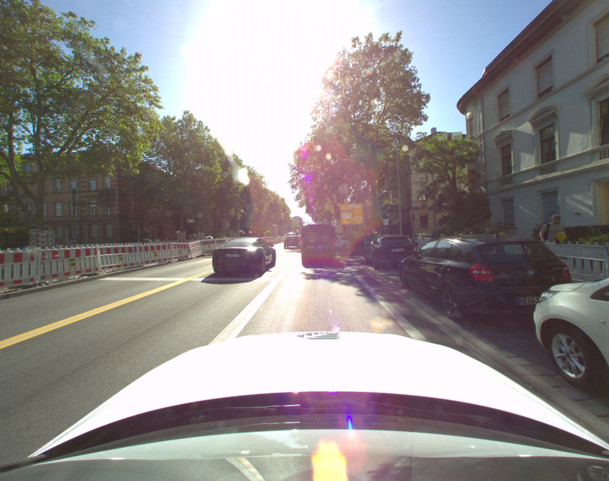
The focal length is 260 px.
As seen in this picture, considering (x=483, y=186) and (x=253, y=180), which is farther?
(x=253, y=180)

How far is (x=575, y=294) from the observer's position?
2.41m

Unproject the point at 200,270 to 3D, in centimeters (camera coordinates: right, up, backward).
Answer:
(-436, -125, -1132)

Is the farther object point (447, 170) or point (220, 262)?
point (447, 170)

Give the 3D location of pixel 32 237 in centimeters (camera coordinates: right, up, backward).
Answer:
(-2467, 33, -2495)

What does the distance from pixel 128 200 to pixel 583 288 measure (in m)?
51.7

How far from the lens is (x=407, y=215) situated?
37896mm

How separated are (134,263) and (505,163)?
23.7 m

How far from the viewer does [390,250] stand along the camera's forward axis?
1013 centimetres

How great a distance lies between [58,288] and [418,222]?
36.1 meters

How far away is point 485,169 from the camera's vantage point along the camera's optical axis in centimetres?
1974

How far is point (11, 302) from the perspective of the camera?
671 cm

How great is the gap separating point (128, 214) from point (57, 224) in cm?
1099

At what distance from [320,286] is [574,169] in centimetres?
1525

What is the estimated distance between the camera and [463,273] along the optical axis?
4.04 metres

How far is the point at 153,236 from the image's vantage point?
168 feet

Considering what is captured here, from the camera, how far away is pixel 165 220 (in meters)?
55.1

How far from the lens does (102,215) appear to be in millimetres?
41108

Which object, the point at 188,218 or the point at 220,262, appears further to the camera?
the point at 188,218

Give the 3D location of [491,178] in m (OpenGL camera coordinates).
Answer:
(14.24, 4.66, -19.31)

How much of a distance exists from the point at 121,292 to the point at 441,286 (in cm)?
779

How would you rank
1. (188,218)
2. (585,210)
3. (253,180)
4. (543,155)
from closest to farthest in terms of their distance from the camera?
(585,210) → (543,155) → (188,218) → (253,180)

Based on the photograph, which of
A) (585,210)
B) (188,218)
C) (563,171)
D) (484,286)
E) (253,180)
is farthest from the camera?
(253,180)
